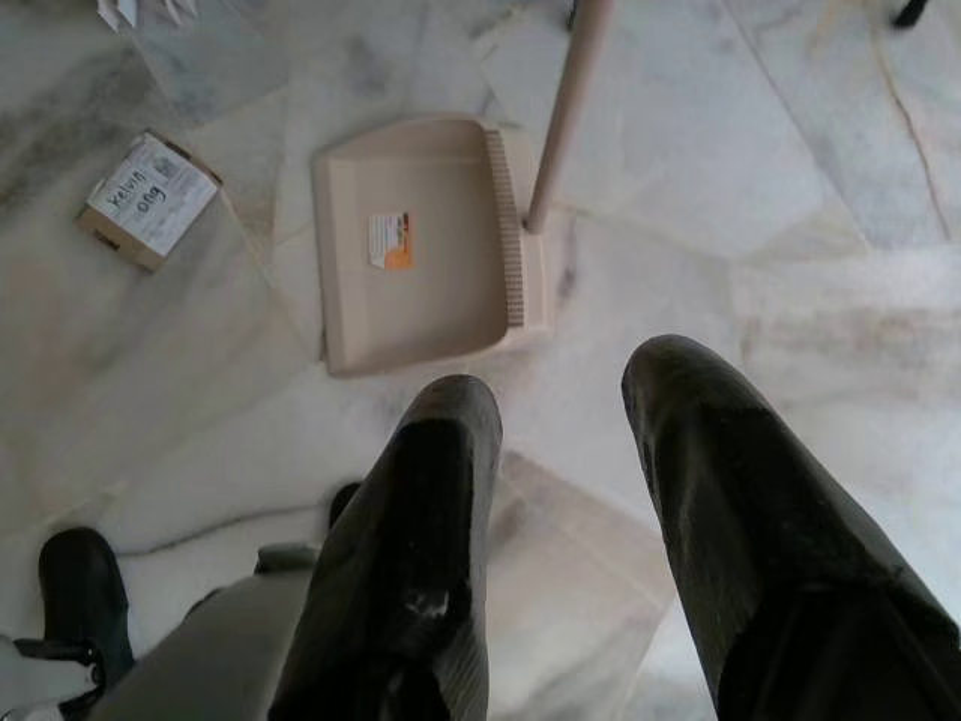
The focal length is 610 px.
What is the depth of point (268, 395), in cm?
64.5
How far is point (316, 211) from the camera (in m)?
0.667
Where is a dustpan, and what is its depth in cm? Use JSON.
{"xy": [415, 247], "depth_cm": 65.8}
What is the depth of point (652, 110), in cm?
71.5
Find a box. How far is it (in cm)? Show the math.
Pixel: (147, 200)
Edges: (112, 247), (185, 153)
Size in pixels = √((185 - 112)² + (247 - 153)²) = 119 px
Real size ≈ 12.2 cm
Distance = focal length × real size / size in pixels = 610 × 12.2 / 119 = 62.5 cm
